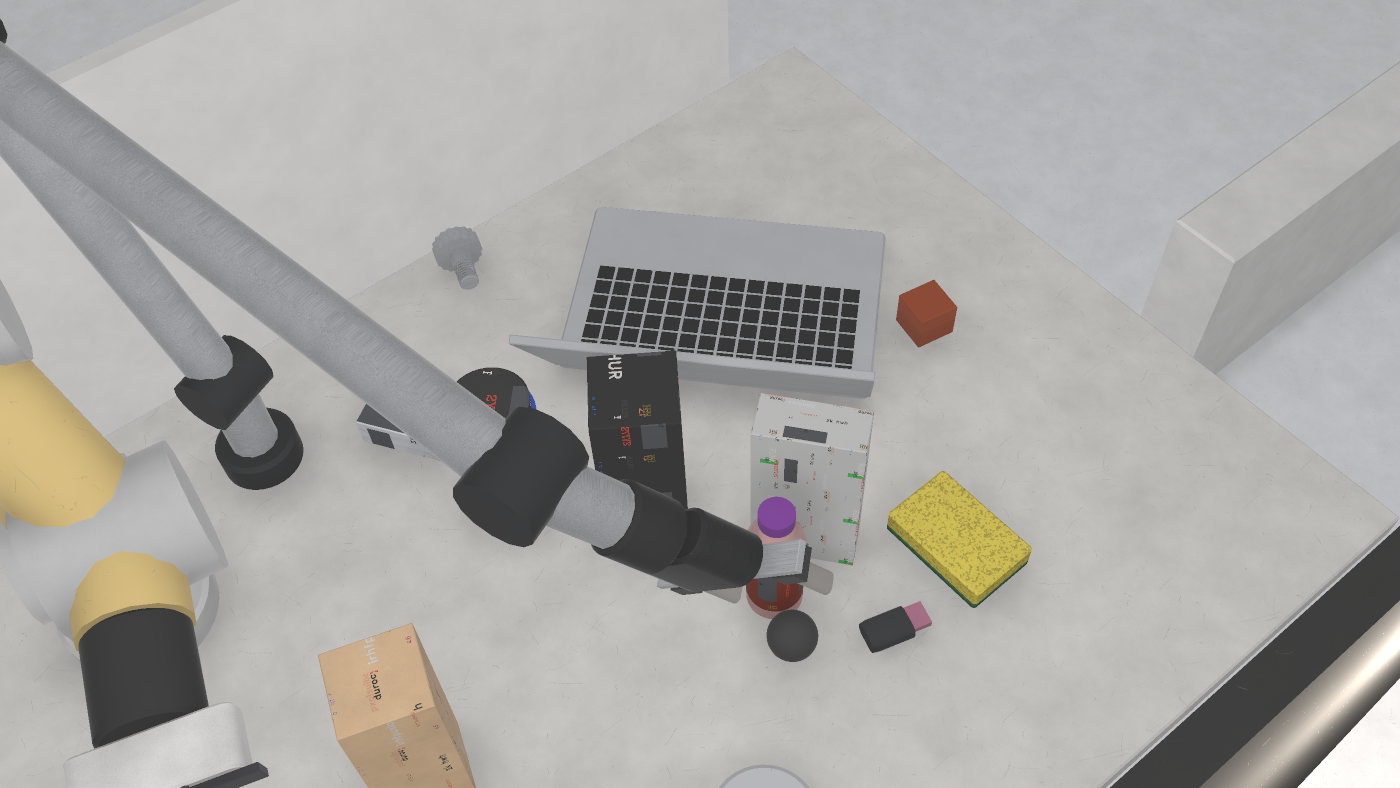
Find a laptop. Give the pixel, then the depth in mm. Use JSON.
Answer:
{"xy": [727, 301], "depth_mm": 1346}

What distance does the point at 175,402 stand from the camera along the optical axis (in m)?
1.311

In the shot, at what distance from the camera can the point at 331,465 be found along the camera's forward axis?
126.4cm

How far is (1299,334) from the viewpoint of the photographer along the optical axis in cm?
238.5

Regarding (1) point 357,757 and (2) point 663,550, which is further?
(1) point 357,757

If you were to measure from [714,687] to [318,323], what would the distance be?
48.3 centimetres

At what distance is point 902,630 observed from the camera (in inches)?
44.53

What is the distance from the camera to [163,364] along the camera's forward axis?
1467mm

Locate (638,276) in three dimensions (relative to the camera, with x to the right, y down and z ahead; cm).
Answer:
(-6.2, -11.8, 136.9)

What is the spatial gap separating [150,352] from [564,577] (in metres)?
0.569

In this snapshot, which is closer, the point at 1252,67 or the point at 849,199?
the point at 849,199

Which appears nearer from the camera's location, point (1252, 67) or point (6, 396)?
point (6, 396)

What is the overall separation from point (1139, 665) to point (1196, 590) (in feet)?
0.300

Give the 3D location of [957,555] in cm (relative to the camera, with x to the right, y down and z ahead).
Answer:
(21.9, 13.7, 115.9)

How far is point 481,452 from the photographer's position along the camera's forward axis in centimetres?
78.2

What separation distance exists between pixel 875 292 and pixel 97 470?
29.49 inches

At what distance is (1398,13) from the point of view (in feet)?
9.412

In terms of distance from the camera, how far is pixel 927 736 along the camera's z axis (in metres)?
1.094

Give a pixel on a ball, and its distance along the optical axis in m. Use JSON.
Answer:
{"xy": [792, 635], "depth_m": 1.105}
